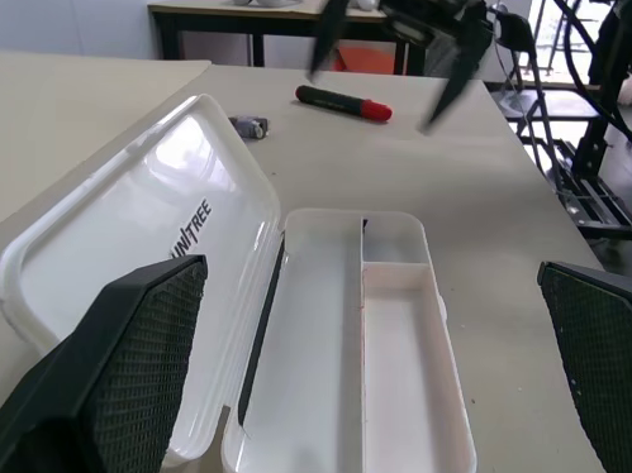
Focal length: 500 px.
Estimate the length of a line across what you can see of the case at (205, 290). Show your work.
Real size ≈ 16.5 cm
Edge pixels: (60, 203), (474, 453)
Size in the image = √((474 - 60)² + (453 - 203)²) = 484 px
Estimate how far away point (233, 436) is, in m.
0.188
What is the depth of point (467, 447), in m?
0.183
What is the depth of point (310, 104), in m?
0.593
